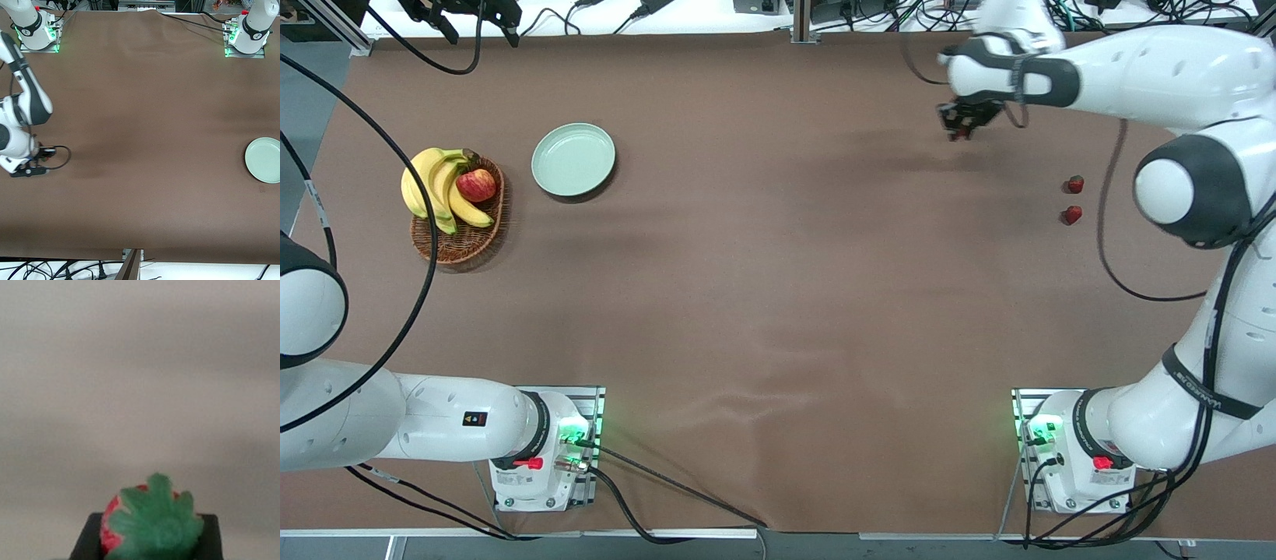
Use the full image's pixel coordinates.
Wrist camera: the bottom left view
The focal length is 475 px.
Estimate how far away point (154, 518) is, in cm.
13.8
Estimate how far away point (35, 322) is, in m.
0.22
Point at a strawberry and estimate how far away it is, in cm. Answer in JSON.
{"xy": [149, 548], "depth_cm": 13.3}
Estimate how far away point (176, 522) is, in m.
0.14
